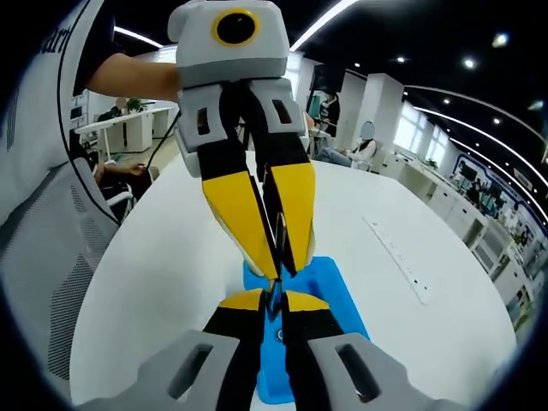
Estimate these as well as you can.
Query: Estimate depth: the tweezers at x=280, y=244.
Options: 33 mm | 122 mm | 51 mm | 79 mm
Result: 79 mm
Query: Camera-to-point x=176, y=185 range?
Options: 260 mm | 419 mm
Result: 419 mm
Query: Estimate, in the real 3D scene, the distance from point x=379, y=103 to the tweezers at x=280, y=244.
Options: 8512 mm | 4382 mm | 16535 mm
Result: 4382 mm
Query: How far is point x=379, y=103 from where the picture was taken?
Options: 2036 mm | 4381 mm | 2986 mm
Result: 2986 mm
